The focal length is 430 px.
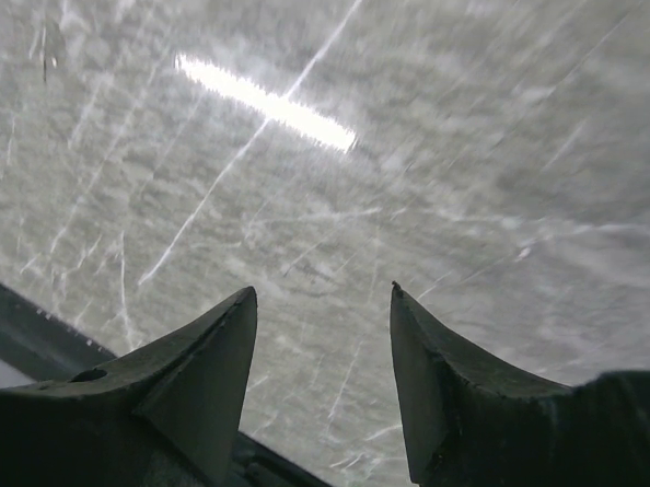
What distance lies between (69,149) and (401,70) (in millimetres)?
258

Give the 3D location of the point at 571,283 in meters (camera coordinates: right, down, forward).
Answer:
(0.135, 0.022, 0.230)

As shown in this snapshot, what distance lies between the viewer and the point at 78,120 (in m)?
0.313

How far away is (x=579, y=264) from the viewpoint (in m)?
0.224

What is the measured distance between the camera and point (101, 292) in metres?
0.390

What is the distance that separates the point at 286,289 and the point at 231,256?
0.046 meters

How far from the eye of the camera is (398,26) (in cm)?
20.9

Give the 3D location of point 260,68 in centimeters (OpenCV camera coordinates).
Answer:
(-3.6, -9.9, 24.5)

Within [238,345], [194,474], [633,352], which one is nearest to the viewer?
[194,474]

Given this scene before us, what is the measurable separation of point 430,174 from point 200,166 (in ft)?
0.498

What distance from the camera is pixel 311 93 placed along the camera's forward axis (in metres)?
0.240

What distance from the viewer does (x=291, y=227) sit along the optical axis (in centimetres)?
28.3

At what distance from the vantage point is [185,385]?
0.082 metres

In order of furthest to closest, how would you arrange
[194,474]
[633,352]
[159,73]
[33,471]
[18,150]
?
[18,150] → [159,73] → [633,352] → [194,474] → [33,471]

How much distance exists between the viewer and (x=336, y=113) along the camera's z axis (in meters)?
0.240

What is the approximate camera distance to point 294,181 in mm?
267

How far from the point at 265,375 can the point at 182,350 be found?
277 mm

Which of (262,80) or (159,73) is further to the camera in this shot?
(159,73)

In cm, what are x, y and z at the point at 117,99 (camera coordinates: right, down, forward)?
(-13.9, -9.7, 29.1)

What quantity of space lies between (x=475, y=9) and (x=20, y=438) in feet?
0.725

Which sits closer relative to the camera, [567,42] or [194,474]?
[194,474]

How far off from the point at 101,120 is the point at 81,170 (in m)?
0.050

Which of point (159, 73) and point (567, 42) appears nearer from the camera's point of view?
point (567, 42)
